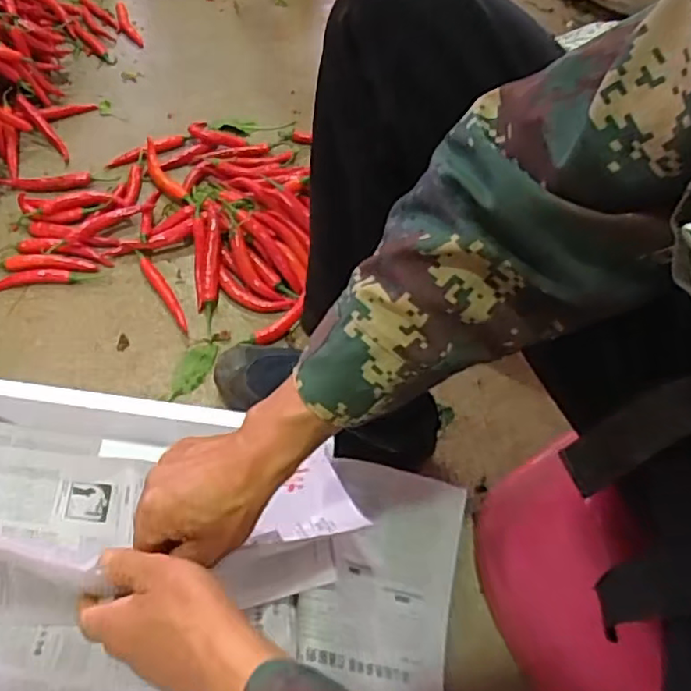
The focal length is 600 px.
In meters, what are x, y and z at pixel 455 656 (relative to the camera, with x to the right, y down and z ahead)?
(0.093, 0.284, 0.682)

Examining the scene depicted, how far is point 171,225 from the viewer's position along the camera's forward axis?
2.723ft

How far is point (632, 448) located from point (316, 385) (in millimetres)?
189

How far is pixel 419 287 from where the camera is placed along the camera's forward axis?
0.404m

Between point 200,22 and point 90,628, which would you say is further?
point 200,22

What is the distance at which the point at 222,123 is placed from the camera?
37.46 inches

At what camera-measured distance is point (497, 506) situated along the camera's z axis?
725 mm

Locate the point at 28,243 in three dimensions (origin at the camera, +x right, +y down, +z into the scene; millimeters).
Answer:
(-463, -146, 803)

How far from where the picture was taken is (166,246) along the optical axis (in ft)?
2.737

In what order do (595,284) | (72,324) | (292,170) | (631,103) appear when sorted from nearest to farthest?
(631,103), (595,284), (72,324), (292,170)

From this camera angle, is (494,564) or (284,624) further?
(494,564)

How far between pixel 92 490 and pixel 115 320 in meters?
0.223

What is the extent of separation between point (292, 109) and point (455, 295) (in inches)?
27.75

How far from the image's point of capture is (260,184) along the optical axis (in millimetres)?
866

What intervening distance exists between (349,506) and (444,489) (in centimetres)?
14.6

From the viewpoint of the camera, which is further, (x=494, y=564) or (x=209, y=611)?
(x=494, y=564)

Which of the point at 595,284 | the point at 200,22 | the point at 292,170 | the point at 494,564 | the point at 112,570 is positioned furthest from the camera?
the point at 200,22

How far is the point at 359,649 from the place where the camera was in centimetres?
61.7

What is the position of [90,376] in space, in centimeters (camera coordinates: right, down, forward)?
(-33.3, 3.8, 75.8)

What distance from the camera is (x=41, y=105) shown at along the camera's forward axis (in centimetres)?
90.1

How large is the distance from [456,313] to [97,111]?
0.805 metres

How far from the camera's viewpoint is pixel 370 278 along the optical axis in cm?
42.6

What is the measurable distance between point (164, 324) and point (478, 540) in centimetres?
43.9
